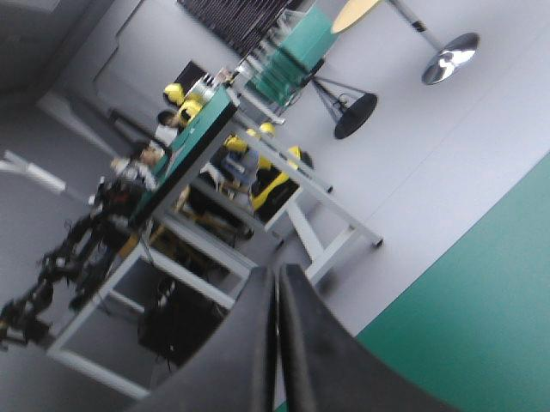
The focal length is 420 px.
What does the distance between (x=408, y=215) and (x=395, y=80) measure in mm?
1698

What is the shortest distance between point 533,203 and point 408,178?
1973 mm

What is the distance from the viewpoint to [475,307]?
0.540 m

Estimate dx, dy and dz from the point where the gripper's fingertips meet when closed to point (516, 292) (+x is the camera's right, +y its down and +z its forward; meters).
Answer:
(0.289, 0.097, 0.390)

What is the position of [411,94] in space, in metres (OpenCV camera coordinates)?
(1.040, -0.673, 3.184)

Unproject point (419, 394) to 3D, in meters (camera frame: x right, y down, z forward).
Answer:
(0.021, 0.030, 0.062)

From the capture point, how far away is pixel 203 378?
0.068 metres

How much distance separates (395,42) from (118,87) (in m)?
3.866

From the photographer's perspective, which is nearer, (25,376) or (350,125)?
(25,376)

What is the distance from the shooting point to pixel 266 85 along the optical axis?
3954 millimetres

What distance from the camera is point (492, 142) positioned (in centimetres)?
212.3

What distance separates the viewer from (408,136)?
2.838m

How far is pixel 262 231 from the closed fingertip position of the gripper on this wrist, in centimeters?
320.1

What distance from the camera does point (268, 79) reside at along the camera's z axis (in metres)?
3.938

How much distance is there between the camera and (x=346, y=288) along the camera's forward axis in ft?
7.385

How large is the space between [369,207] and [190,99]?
5.215 feet

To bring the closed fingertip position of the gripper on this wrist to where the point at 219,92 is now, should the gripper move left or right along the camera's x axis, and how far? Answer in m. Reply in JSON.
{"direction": "left", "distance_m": 0.327}

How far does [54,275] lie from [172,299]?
1.878 ft

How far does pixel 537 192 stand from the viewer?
0.589 metres

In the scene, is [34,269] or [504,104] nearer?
[504,104]

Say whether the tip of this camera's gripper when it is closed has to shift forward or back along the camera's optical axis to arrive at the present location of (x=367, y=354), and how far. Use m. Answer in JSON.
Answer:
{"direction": "back", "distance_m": 0.046}

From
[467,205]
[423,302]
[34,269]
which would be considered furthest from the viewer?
[34,269]

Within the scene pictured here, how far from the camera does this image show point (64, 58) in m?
6.048

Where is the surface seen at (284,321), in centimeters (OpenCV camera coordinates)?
(0.3, 3.1, 9.7)

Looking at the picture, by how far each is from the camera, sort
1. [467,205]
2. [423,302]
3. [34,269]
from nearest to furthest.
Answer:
[423,302], [467,205], [34,269]

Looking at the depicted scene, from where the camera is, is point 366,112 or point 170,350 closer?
point 170,350

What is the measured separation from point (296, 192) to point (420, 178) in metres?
1.123
